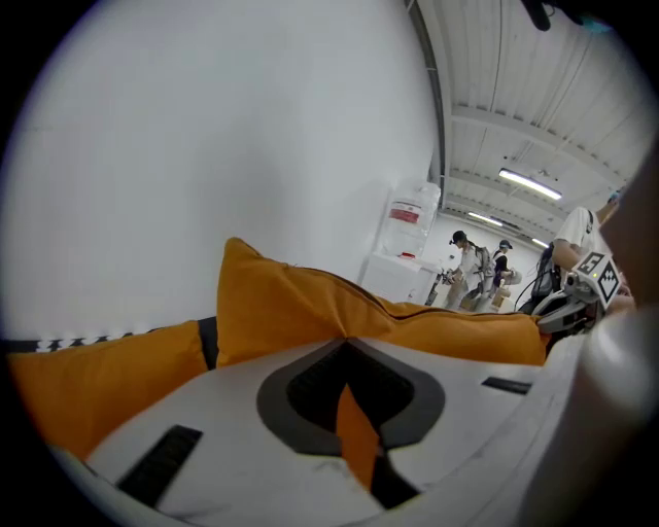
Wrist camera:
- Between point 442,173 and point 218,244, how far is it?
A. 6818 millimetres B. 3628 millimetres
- B.
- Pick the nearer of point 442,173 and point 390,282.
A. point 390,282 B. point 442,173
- A.
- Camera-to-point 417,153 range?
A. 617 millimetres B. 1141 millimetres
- B.
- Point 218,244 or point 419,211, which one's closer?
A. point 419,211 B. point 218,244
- B.
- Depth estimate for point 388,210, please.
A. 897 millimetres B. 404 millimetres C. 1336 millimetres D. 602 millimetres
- A.
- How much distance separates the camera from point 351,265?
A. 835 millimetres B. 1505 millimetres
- A.
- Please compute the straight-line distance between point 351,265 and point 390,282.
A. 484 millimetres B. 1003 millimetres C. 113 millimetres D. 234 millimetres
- D.
